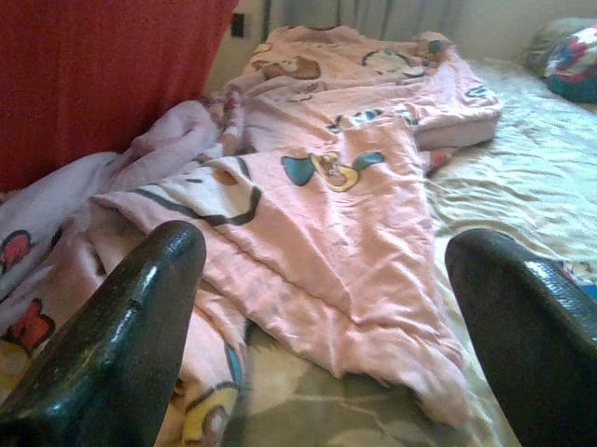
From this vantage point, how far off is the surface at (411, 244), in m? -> roughly 0.373 m
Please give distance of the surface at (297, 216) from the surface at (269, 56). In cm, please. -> roughly 71.5 cm
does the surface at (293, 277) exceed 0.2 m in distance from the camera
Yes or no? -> yes
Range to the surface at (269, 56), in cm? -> roughly 96.3 cm
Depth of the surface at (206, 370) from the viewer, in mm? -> roughly 247 mm
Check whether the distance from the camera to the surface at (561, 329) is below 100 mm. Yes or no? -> yes
